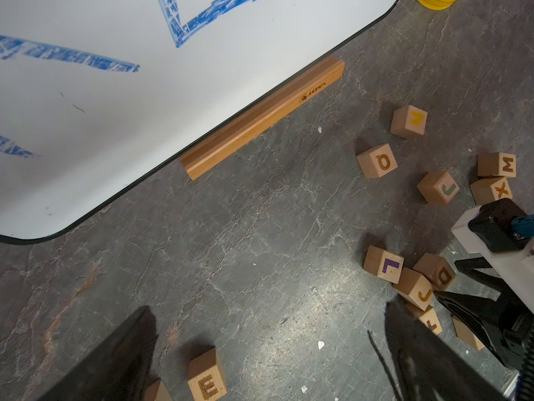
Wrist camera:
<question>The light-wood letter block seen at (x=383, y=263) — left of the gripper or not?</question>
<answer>nope</answer>
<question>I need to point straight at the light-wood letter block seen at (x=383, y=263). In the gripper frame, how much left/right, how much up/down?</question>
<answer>right: 13.1 centimeters; down: 13.5 centimeters</answer>
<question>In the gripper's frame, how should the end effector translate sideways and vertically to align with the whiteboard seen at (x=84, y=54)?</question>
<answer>left: 9.4 centimeters; up: 7.9 centimeters</answer>
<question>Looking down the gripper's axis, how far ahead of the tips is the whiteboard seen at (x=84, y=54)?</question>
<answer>around 7.9 centimeters</answer>
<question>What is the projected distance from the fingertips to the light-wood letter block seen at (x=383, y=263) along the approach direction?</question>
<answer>around 15.7 centimeters</answer>
